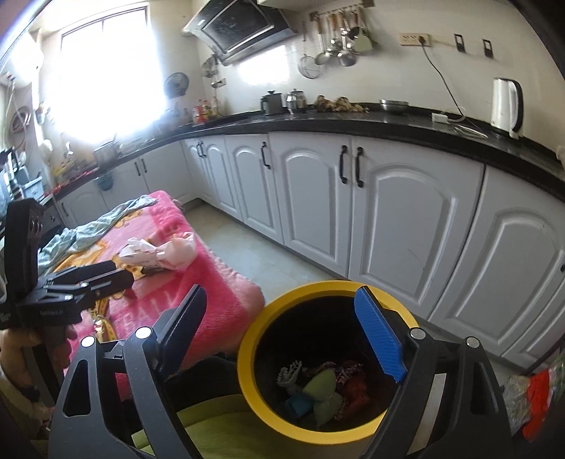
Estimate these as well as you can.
Next: the surface at [297, 122] or the surface at [299, 303], which is closer to the camera?
surface at [299, 303]
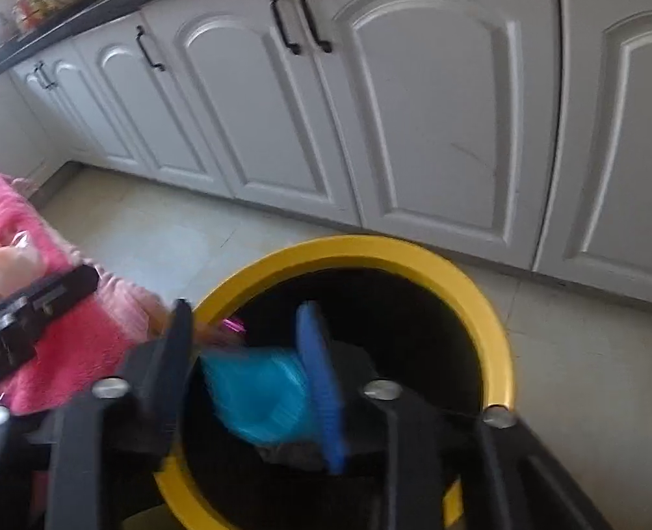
Next: the surface at [375, 437] or the surface at [366, 310], which is closer to the camera?
surface at [375, 437]
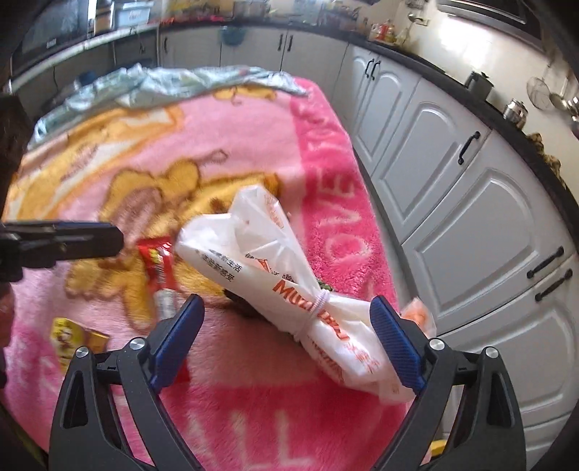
Next: the surface at [288, 418] or the surface at [280, 198], which is closer to the camera?
surface at [288, 418]
